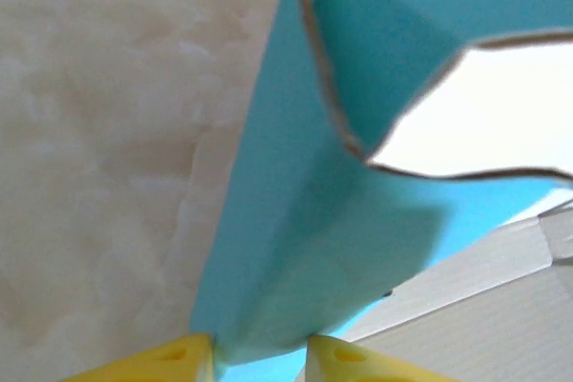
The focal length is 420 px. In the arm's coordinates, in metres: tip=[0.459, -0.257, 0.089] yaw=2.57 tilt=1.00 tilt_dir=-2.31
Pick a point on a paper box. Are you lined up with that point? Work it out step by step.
Paper box: pixel (424, 105)
Spot straight below the gripper: (260, 355)
Offset right in the image ≈ -0.001 m
Offset up in the image ≈ 0.013 m
Image right, in the arm's axes = (cos(yaw), sin(yaw)) = (cos(2.57), sin(2.57)) = (-0.841, 0.541)
Image up, in the arm's axes = (-sin(yaw), cos(yaw)) = (-0.541, -0.841)
Move = offset right * image right + offset up * image up = -0.001 * (-0.841, 0.541) + 0.013 * (-0.541, -0.841) = (-0.006, -0.011) m
New position = tip + move = (0.459, -0.257) + (-0.006, -0.011) = (0.453, -0.268) m
Distance to move = sqrt((-0.006)^2 + (-0.011)^2) = 0.013 m
Lined up (within 0.02 m)? 0.013 < 0.02, so yes
